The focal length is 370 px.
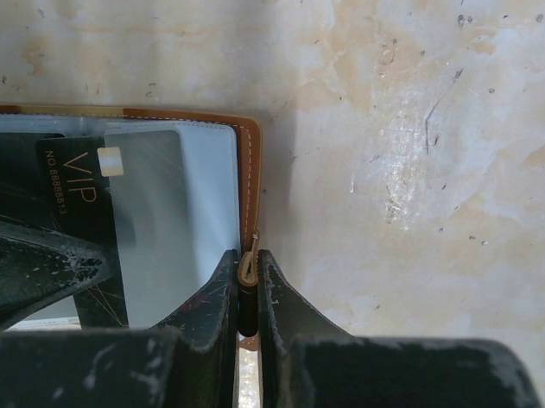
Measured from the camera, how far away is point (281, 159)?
14.9 cm

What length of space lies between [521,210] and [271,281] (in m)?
0.11

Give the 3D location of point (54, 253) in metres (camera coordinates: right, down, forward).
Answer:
(-0.074, 0.017, 0.123)

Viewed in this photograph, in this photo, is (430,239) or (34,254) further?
(430,239)

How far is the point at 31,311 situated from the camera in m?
0.12

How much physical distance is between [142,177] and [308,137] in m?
0.07

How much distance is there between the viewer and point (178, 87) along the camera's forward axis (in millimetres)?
143

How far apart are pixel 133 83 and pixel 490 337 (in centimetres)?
18.5

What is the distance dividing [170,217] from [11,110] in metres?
0.08

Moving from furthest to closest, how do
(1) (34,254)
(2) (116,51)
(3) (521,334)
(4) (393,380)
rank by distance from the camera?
(3) (521,334), (2) (116,51), (1) (34,254), (4) (393,380)

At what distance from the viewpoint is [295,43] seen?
0.14m

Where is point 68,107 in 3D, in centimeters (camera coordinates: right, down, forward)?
(-8.3, -3.9, 14.8)

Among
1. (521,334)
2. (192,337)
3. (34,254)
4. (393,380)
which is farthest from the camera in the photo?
(521,334)

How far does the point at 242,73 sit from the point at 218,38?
15 millimetres

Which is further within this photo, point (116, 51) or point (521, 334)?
point (521, 334)

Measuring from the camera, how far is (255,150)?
0.14 m

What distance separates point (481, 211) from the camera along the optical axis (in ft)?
0.49

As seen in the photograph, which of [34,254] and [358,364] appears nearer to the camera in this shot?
[358,364]

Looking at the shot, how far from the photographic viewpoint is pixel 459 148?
0.14m

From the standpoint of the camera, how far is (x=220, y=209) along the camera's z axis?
142 mm

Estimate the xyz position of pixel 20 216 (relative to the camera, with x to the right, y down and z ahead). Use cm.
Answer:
(-9.6, 0.5, 13.8)

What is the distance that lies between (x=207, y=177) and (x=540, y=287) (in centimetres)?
14.3

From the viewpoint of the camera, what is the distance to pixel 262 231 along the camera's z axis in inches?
6.26
